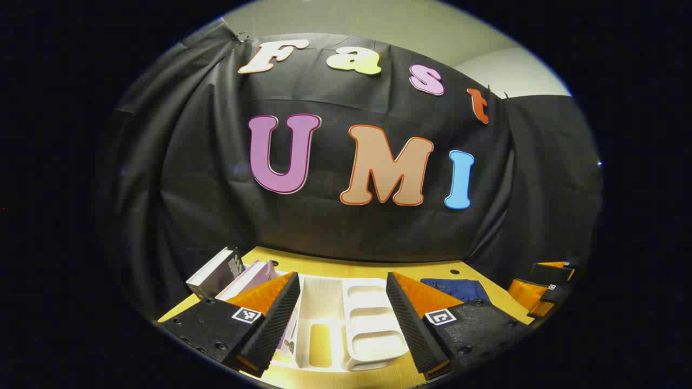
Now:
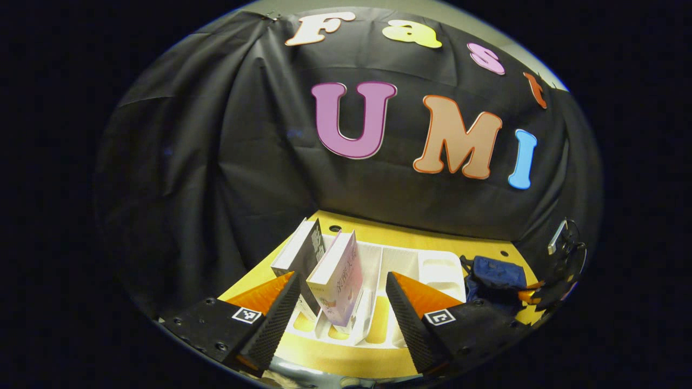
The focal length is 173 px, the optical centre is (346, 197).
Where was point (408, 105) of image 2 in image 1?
[335, 136]
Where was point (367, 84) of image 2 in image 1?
[296, 117]
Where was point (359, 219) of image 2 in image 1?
[295, 254]
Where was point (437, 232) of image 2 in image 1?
[377, 262]
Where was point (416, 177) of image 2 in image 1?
[345, 209]
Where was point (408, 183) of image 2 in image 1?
[338, 216]
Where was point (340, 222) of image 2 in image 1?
[277, 258]
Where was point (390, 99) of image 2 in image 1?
[314, 132]
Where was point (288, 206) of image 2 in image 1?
[226, 241]
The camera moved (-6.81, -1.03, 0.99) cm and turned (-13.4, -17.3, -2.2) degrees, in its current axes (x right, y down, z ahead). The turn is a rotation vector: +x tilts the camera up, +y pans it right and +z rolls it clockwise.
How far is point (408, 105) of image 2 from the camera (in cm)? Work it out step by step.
Same point in image 1: (335, 136)
Lens distortion: too large to triangulate
Depth ≈ 43.7 cm
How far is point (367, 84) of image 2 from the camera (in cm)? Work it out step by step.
Same point in image 1: (296, 117)
Lens distortion: too large to triangulate
Depth ≈ 43.4 cm
